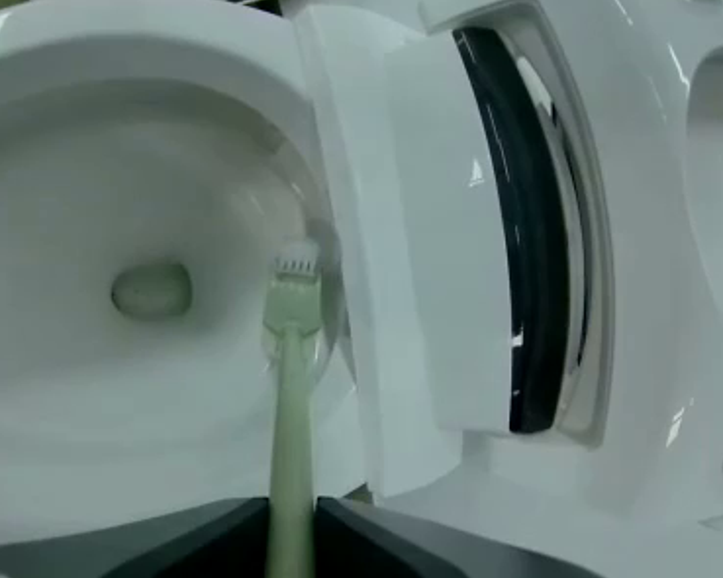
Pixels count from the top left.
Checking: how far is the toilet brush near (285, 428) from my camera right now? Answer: Looks like 112 mm.
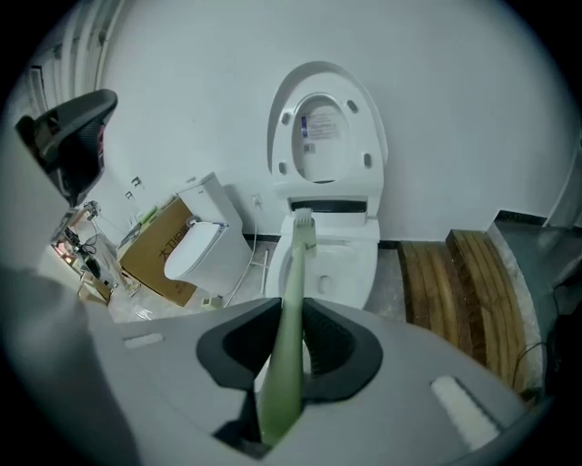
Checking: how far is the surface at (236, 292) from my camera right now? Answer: Looks like 893 mm.
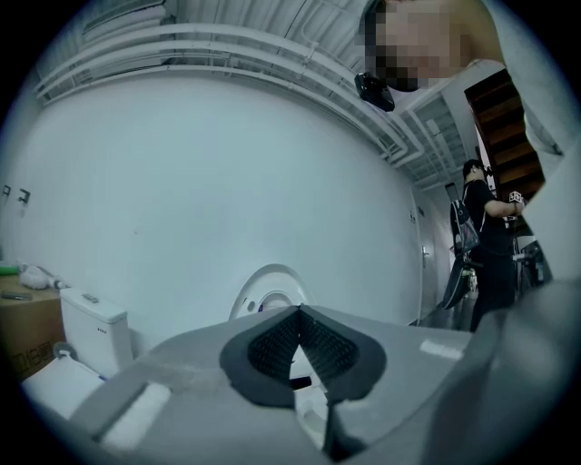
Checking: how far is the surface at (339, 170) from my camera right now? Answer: Looks like 1024 mm.
